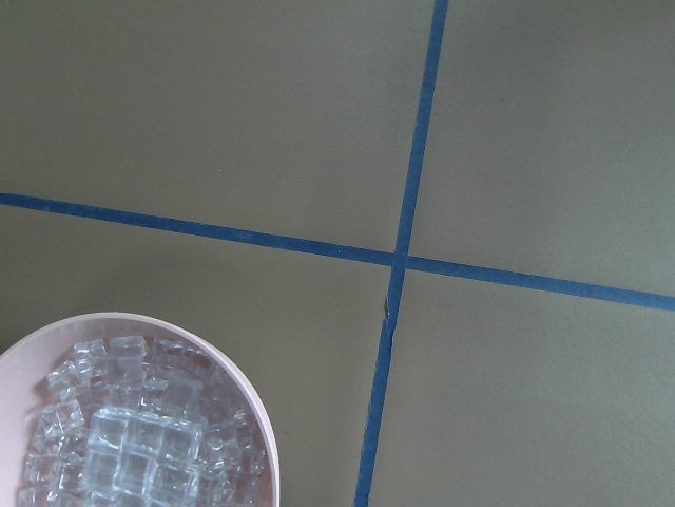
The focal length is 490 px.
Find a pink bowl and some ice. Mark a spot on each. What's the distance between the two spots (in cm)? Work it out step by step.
Pink bowl: pixel (32, 358), depth ~ 30.7 cm
Ice: pixel (134, 474), depth ~ 31.2 cm
Difference across the image ~ 9.8 cm
Depth difference = 31.2 - 30.7 = 0.5 cm
Straight-line distance = sqrt(difference across the image**2 + depth difference**2) = sqrt(9.8**2 + 0.5**2) = 9.8 cm
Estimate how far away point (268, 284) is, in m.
0.376
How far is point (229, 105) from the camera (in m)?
0.396
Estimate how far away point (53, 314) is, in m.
0.390
